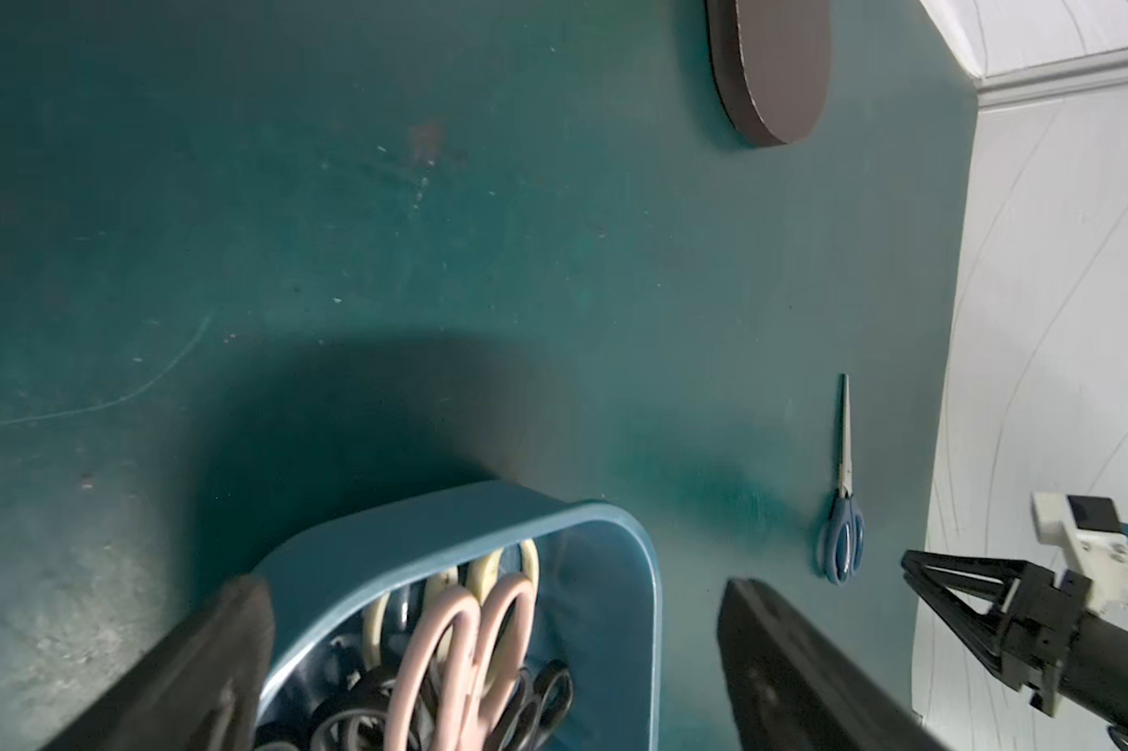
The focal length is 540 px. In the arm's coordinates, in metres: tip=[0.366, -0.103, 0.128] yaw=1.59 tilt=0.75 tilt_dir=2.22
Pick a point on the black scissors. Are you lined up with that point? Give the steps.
Black scissors: pixel (539, 704)
Going straight down, the gripper lands at: (298, 449)
Offset right in the image ~ 0.083 m
Offset up in the image ~ -0.106 m
Image right, in the arm's axes = (cos(yaw), sin(yaw)) = (cos(1.59), sin(1.59)) = (-0.019, 1.000)
Image up, in the arm's axes = (-sin(yaw), cos(yaw)) = (-1.000, -0.019)
Move = offset right * image right + offset up * image up = 0.083 * (-0.019, 1.000) + (-0.106) * (-1.000, -0.019) = (0.104, 0.085) m
Target = tip + move = (0.366, -0.103) + (0.104, 0.085) = (0.470, -0.018) m
Distance to move = sqrt(0.104**2 + 0.085**2) = 0.134 m
Lined up (within 0.02 m)? 0.134 >= 0.02, so no
